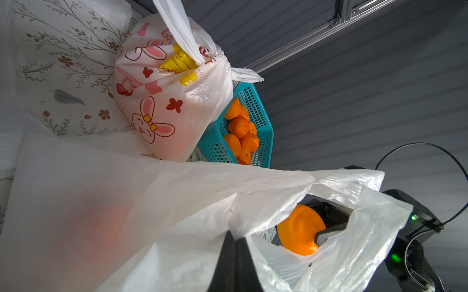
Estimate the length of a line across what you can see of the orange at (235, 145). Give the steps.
Real span: about 7.2 cm
Opposite edges: (228, 134), (240, 154)
Span in pixels = sqrt((240 - 228)^2 + (154 - 134)^2) = 23 px
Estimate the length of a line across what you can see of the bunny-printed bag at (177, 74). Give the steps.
Real span: about 19.3 cm
Opposite edges: (132, 122), (211, 39)
Span in pixels = sqrt((211 - 132)^2 + (122 - 39)^2) = 115 px
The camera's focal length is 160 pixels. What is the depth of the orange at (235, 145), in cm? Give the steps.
Distance = focal length * real span / span in pixels = 160 * 7.2 / 23 = 50.1 cm
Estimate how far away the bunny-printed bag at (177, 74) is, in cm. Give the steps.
Distance = focal length * real span / span in pixels = 160 * 19.3 / 115 = 26.9 cm
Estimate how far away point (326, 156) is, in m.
0.665
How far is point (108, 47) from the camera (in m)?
0.293
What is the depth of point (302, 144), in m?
0.708
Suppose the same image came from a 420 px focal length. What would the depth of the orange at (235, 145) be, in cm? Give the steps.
Distance = focal length * real span / span in pixels = 420 * 7.2 / 23 = 131.5 cm
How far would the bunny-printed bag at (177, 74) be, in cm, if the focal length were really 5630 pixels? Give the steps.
Distance = focal length * real span / span in pixels = 5630 * 19.3 / 115 = 944.9 cm
